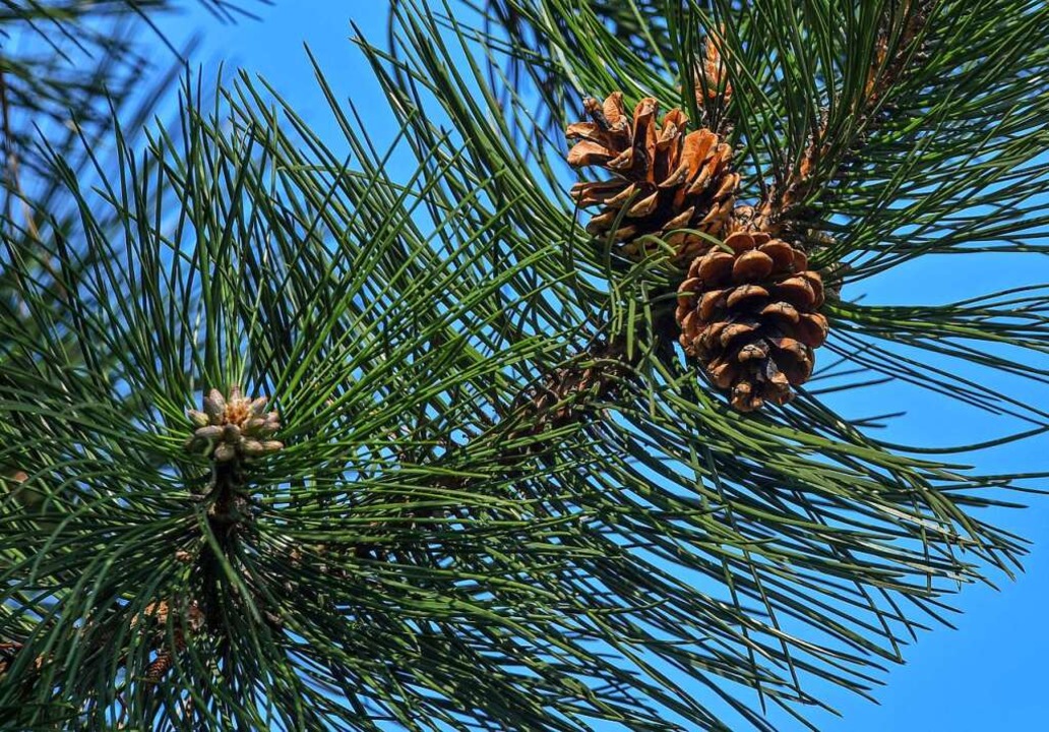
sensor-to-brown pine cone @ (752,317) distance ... 782 mm
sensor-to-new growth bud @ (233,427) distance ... 736 mm
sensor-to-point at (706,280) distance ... 789 mm
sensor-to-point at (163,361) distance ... 755 mm
